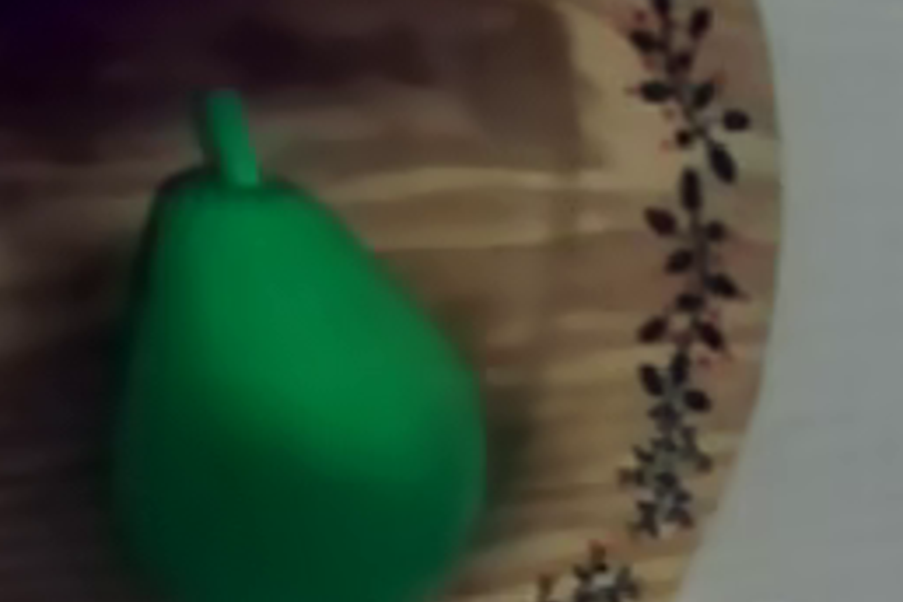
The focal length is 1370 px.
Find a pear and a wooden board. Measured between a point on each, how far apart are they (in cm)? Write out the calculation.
Pear: pixel (306, 428), depth ≈ 20.3 cm
Wooden board: pixel (484, 40), depth ≈ 26.3 cm
Gap across the image ≈ 8.0 cm
Depth gap = 26.3 − 20.3 = 6.0 cm
Straight-line distance = √(gap across the image² + depth gap²) = √(8.0² + 6.0²) = 10.0 cm
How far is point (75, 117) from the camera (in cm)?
24.0
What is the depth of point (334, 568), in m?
0.208
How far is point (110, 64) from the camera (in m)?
0.242
